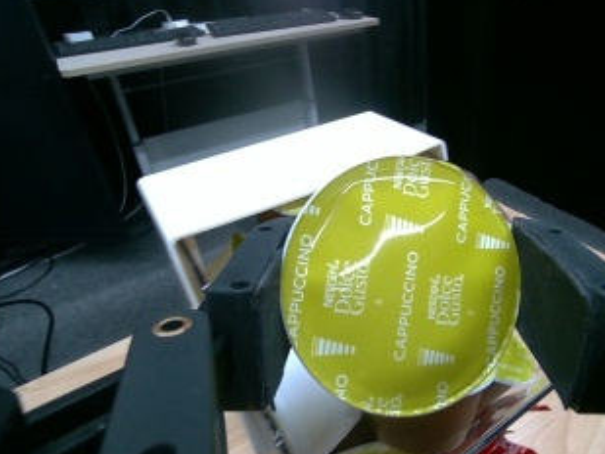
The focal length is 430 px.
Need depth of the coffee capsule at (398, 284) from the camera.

Close to 0.074 m.

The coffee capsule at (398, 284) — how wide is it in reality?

Something like 0.045 m.

